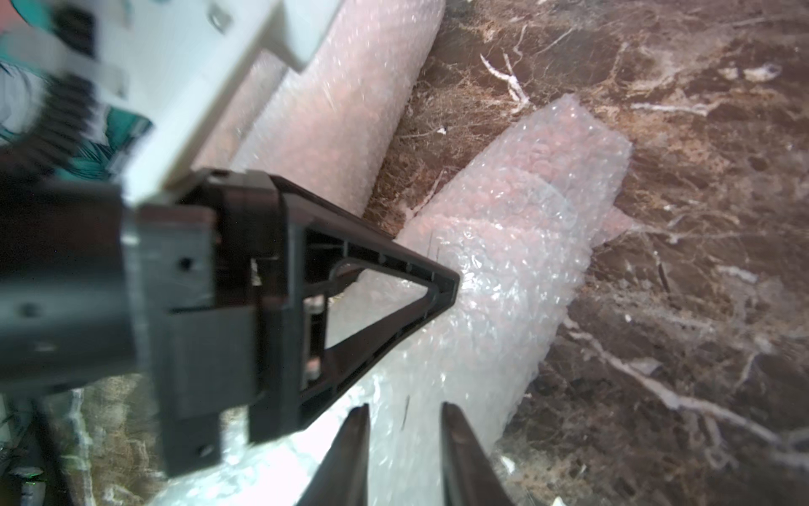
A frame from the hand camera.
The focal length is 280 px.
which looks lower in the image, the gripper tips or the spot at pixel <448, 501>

In the image, the spot at pixel <448, 501> appears lower than the gripper tips.

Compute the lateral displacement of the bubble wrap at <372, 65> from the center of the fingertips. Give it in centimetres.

For the bubble wrap at <372, 65>: 2.5 cm left.

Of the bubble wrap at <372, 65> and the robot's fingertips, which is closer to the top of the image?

The bubble wrap at <372, 65> is closer to the top edge than the robot's fingertips.

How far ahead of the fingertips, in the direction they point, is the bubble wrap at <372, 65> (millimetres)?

Approximately 209 mm.

